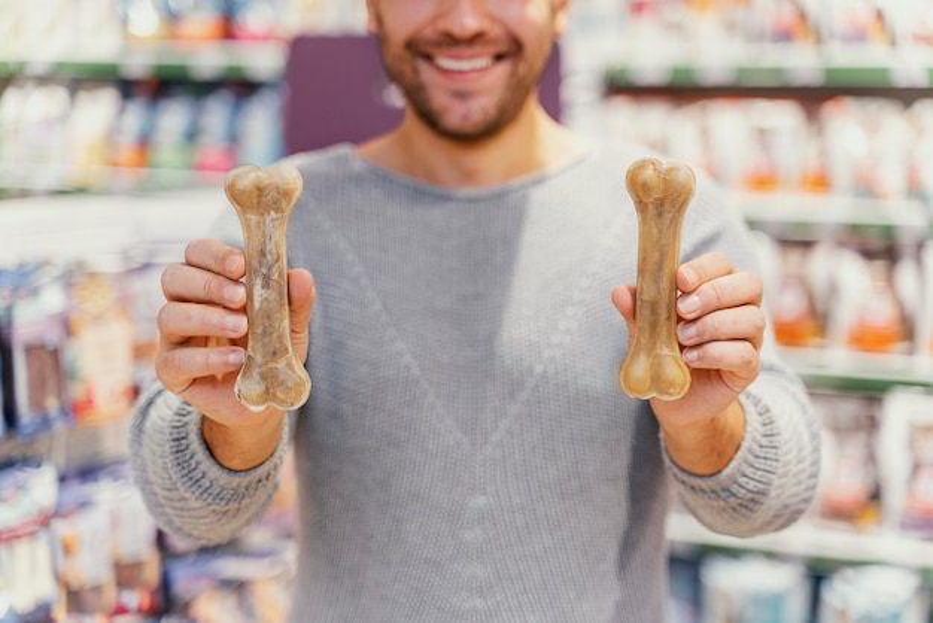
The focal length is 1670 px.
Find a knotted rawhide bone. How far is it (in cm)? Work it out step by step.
Position in the image: (269, 285)
Opposite edges: (260, 169), (274, 404)
Span in pixels = √((274 − 260)² + (404 − 169)²) = 235 px
Actual span ≈ 14.5 cm
Depth = focal length × actual span / span in pixels = 1670 × 14.5 / 235 = 103.0 cm
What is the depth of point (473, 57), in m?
1.272
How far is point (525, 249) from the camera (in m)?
1.267
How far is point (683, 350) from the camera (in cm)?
104.9
